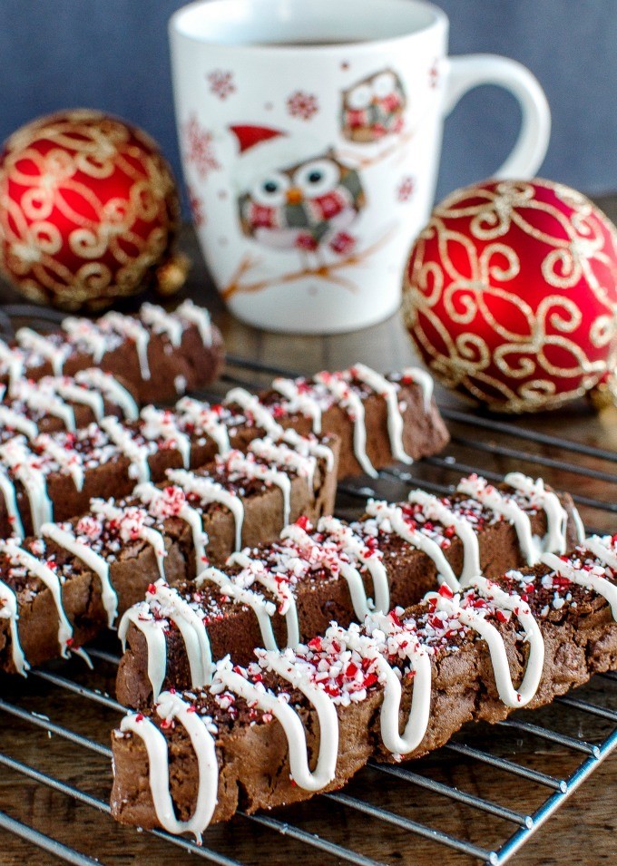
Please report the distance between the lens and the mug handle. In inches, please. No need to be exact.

The mug handle sits about 24 in away.

